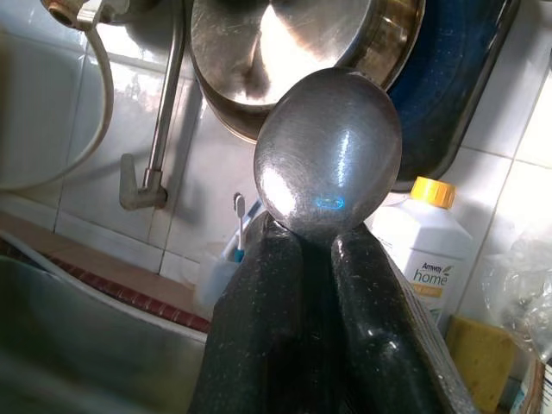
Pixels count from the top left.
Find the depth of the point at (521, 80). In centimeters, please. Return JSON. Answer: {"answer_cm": 37.0}
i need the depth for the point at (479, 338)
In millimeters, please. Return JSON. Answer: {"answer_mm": 363}
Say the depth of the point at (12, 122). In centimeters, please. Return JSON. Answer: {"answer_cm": 52.8}
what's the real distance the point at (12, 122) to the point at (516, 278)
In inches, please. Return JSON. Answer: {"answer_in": 27.7}
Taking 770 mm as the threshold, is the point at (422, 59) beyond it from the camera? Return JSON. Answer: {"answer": false}
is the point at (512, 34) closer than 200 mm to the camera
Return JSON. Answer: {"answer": false}
